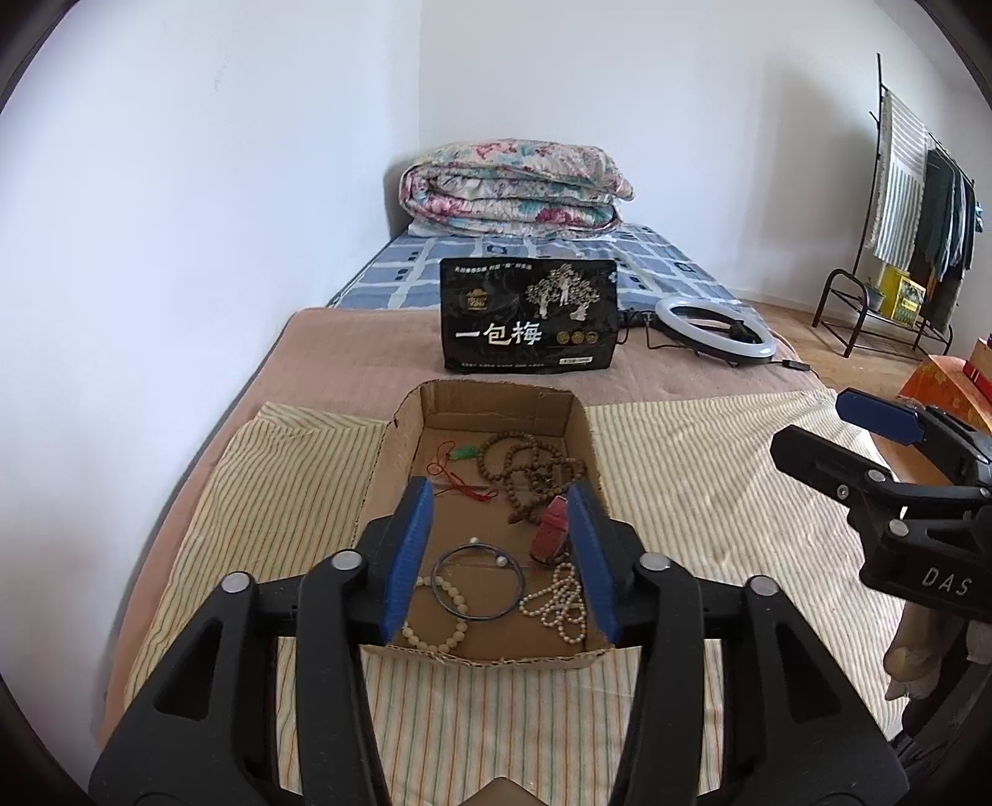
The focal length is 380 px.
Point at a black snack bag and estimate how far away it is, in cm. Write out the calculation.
Pixel: (526, 317)
Endpoints: (440, 315), (620, 313)
Span in pixels = sqrt((620 - 440)**2 + (315 - 313)**2) = 180 px
Physical span ~ 23.9 cm
Depth = focal length * physical span / span in pixels = 380 * 23.9 / 180 = 50.5 cm
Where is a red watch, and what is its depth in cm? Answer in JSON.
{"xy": [551, 527], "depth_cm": 25.9}
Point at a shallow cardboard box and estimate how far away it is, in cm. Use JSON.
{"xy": [560, 410], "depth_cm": 38.6}
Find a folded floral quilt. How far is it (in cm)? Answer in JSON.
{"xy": [514, 186], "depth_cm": 107.5}
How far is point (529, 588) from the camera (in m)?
0.266
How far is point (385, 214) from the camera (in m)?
1.080
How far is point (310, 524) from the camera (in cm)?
30.1
